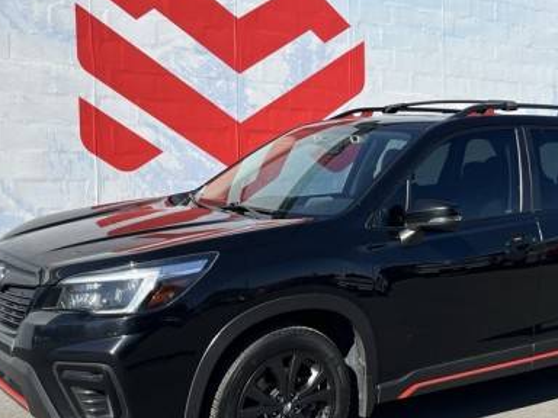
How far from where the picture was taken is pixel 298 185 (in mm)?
4308

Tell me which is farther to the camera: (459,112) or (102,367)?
(459,112)

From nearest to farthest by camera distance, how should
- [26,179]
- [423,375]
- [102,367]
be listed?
1. [102,367]
2. [423,375]
3. [26,179]

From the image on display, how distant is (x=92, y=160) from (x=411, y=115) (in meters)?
3.39

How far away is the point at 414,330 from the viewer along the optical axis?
3852 millimetres

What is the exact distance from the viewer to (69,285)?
3339 mm

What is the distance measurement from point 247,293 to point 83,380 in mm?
753

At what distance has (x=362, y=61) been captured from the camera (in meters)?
8.67

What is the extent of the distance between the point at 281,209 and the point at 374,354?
0.88m

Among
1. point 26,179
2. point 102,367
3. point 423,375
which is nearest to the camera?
point 102,367

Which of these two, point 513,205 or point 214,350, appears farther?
point 513,205

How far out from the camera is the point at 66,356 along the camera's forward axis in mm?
3229

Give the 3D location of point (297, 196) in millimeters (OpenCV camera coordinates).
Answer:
(98, -64, 4164)

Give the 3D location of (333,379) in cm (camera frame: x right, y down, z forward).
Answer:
(26, 81, 365)

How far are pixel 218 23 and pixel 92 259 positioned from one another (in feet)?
15.7

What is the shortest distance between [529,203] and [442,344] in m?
1.00

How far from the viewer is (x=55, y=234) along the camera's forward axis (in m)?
4.04

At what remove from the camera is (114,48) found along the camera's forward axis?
721 cm

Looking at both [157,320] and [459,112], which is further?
[459,112]

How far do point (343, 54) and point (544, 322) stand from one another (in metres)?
4.84

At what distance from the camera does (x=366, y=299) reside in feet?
12.1

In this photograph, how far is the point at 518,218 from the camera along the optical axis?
4.25 meters

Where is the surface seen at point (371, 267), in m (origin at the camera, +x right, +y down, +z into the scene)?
(0.44, 0.28, 3.70)
